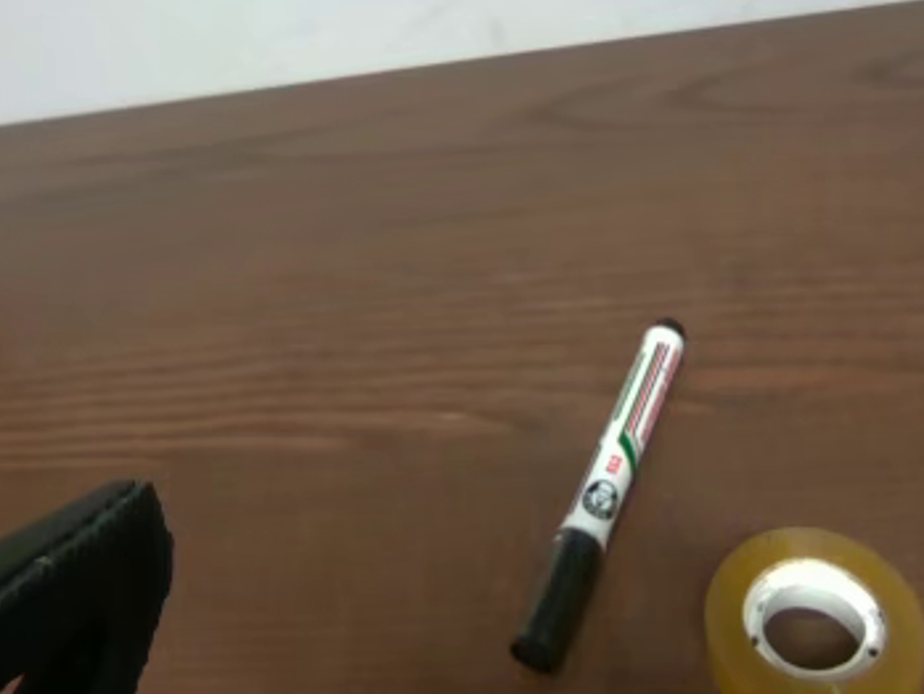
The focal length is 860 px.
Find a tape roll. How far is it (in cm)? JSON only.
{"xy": [800, 576], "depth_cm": 23.2}
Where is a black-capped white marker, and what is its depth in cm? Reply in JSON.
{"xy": [583, 536], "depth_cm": 25.8}
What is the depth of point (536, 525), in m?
0.280
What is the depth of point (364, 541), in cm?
28.5
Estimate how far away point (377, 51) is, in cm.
60.7
